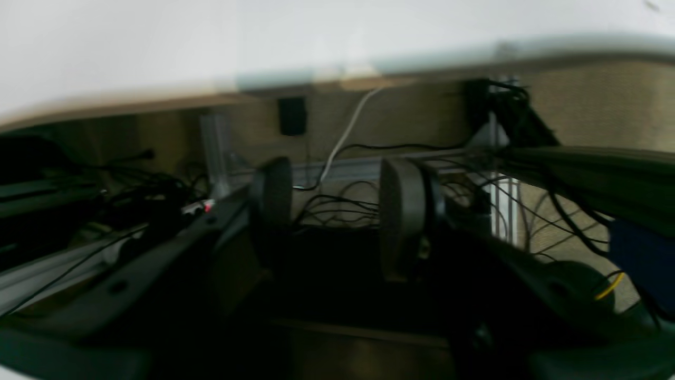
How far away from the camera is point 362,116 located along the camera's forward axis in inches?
31.48

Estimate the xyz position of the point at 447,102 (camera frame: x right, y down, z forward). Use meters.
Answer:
(0.268, -0.232, 0.731)

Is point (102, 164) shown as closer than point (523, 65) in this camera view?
No

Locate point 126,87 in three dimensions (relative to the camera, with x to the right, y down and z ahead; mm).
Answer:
(-85, -41, 111)

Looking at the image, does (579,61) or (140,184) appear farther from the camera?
(140,184)

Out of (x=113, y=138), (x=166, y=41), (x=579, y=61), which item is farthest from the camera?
(x=113, y=138)

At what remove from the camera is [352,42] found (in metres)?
0.09

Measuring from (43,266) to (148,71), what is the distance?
0.60 m

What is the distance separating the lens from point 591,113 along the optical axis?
2.239ft

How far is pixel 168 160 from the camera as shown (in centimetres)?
94.0

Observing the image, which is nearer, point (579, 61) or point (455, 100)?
point (579, 61)

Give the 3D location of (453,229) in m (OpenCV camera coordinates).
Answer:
(0.030, 0.010, 0.077)

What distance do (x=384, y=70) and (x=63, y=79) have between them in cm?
13.9

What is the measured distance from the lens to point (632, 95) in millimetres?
654

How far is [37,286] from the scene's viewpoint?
0.47 meters

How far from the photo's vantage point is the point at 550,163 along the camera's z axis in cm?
39.4

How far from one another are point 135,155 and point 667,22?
1.21 metres

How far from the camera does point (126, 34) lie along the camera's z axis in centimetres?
10.8

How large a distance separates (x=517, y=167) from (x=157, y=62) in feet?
1.78

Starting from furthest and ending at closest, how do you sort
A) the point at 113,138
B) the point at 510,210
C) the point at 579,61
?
1. the point at 113,138
2. the point at 510,210
3. the point at 579,61

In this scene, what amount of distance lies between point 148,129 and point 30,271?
1.961 feet

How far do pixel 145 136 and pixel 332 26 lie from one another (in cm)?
109.5

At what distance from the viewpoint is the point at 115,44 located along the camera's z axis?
0.11 metres
